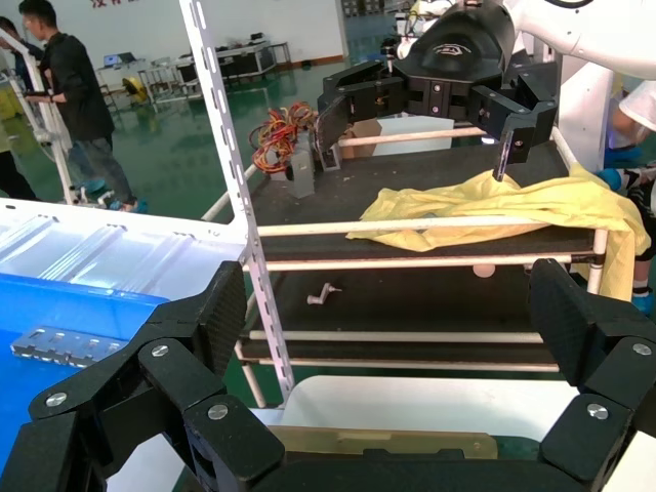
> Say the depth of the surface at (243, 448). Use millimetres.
The surface at (243, 448) sits about 78 millimetres away.
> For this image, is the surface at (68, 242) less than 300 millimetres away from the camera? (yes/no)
No.
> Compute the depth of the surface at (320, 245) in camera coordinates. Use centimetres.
About 126.1 centimetres from the camera.
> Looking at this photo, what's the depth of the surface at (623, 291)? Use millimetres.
Its depth is about 1051 millimetres.
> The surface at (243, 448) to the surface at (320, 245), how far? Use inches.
My estimate is 46.6 inches.
